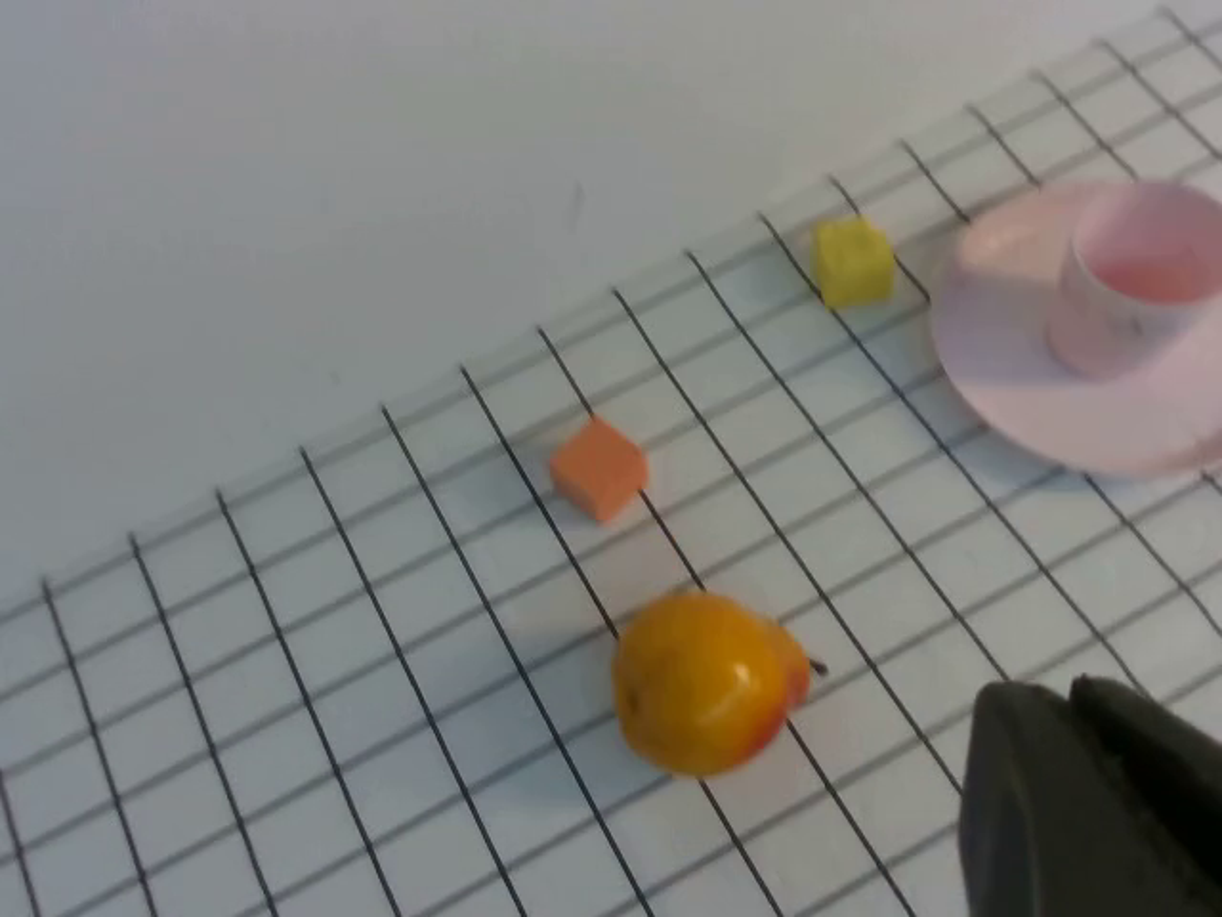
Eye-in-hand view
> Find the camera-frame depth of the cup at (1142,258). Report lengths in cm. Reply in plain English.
Looking through the camera, the cup at (1142,258) is about 56cm away.
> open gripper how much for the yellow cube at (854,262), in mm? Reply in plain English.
Side to side, the width of the yellow cube at (854,262) is about 41mm.
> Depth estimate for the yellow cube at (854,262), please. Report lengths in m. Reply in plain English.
In camera coordinates, the yellow cube at (854,262) has a depth of 0.61m.
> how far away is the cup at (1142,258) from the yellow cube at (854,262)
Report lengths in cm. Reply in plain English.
The actual distance between the yellow cube at (854,262) and the cup at (1142,258) is close to 14cm.
